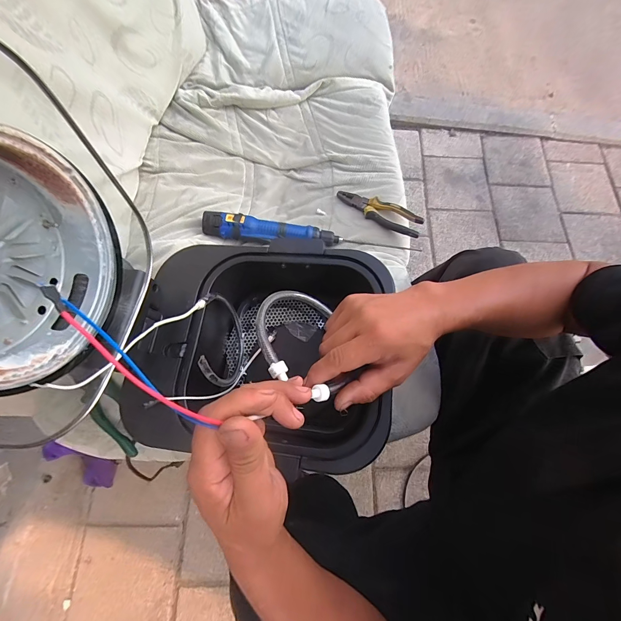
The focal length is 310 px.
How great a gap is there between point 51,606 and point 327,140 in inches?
49.94

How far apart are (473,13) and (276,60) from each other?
4.075ft

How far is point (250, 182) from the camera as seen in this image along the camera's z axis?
0.718m

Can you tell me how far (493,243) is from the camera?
42.92 inches

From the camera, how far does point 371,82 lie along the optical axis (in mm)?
757

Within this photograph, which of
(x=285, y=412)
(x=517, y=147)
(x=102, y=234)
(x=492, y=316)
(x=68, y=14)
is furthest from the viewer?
(x=517, y=147)

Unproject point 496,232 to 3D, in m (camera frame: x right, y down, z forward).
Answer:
(0.657, -0.277, 1.087)

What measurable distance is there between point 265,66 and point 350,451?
0.871 m

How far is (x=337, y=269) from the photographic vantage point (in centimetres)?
43.2

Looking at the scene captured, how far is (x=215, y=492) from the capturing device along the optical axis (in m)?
0.214

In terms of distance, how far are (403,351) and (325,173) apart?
0.550 metres

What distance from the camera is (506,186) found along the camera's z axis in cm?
115.1

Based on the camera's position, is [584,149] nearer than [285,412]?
No

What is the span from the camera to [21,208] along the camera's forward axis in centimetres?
26.0

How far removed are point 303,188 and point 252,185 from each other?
0.119 m

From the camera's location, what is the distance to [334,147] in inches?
28.43

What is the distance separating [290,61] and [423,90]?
82.2cm

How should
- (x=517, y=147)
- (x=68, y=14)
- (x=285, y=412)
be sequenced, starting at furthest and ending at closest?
1. (x=517, y=147)
2. (x=68, y=14)
3. (x=285, y=412)

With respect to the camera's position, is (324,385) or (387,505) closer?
(324,385)

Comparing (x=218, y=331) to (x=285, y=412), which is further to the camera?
(x=218, y=331)

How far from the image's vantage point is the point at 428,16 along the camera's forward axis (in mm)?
1426

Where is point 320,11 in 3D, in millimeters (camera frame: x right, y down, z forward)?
(26, -753, 774)

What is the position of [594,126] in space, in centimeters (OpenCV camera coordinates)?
(116.5, -75.3, 126.1)
